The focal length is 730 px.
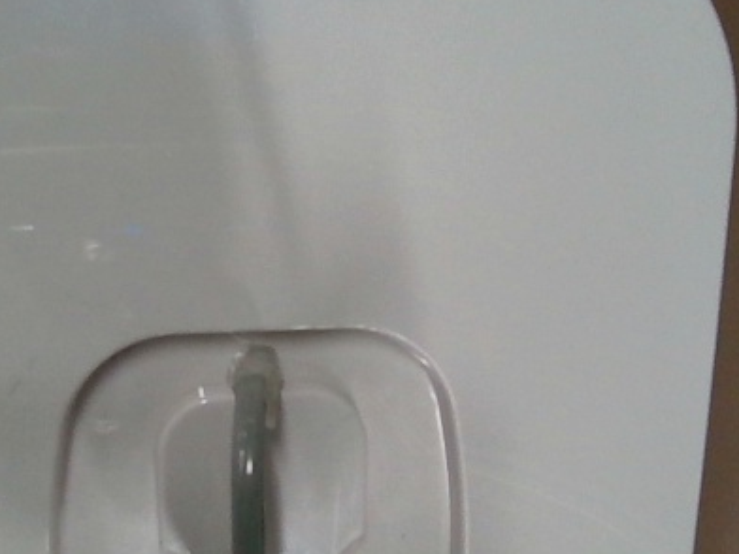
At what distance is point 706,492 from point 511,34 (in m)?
0.30

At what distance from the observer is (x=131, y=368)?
1.299ft

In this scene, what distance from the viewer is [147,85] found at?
15.11 inches

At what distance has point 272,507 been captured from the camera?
383 mm

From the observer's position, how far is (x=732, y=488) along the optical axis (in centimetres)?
47.1

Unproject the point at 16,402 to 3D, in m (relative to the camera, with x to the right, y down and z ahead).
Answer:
(-0.194, 0.068, 0.379)

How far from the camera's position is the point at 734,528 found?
47.2 centimetres

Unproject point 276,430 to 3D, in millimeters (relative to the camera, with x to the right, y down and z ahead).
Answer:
(-55, 90, 421)

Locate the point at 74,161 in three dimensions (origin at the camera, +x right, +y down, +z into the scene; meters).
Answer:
(-0.158, -0.062, 0.385)

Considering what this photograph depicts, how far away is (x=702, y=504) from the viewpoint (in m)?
0.47

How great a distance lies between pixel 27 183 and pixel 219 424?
0.541 feet

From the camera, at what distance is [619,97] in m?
0.41

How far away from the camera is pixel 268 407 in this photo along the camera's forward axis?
393mm

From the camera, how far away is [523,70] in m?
0.41

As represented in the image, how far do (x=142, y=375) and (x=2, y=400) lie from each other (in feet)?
0.25
